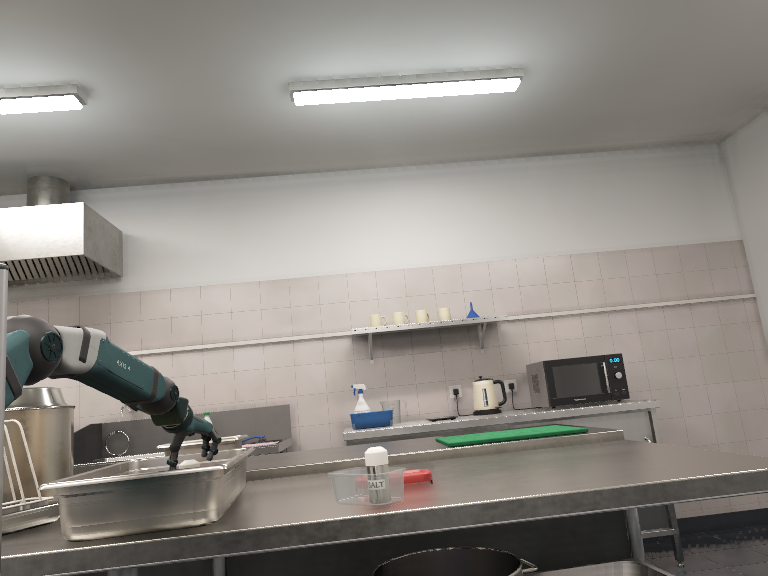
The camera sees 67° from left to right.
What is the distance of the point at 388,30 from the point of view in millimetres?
2673

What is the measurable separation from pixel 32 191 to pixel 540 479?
3795mm

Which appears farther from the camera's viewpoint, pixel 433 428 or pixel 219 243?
pixel 219 243

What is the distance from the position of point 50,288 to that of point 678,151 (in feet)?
15.085

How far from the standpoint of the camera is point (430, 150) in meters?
4.015

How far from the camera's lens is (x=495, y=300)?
160.22 inches

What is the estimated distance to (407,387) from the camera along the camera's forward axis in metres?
3.919

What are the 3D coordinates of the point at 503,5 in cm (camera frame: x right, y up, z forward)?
(52.9, 125.0, 258.1)

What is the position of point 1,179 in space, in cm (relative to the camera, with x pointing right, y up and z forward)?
(-248.5, 70.5, 378.9)

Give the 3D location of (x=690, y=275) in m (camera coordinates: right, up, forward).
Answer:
(2.197, 0.090, 4.182)

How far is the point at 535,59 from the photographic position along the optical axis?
303.2 cm

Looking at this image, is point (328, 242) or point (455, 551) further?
point (328, 242)

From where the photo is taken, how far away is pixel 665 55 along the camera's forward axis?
312.0cm

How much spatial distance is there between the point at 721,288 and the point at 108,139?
419.0 cm

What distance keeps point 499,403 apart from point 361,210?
5.349ft

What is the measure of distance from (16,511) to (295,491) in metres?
0.578

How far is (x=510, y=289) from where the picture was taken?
13.422 feet

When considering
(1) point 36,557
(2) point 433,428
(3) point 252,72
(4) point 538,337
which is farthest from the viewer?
(4) point 538,337

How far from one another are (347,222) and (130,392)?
3.189 metres

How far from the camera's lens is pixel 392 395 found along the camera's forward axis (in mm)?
3903

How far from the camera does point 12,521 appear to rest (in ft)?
3.888

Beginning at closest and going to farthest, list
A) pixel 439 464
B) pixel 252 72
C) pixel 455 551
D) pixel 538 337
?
pixel 455 551 < pixel 439 464 < pixel 252 72 < pixel 538 337

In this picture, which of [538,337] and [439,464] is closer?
[439,464]
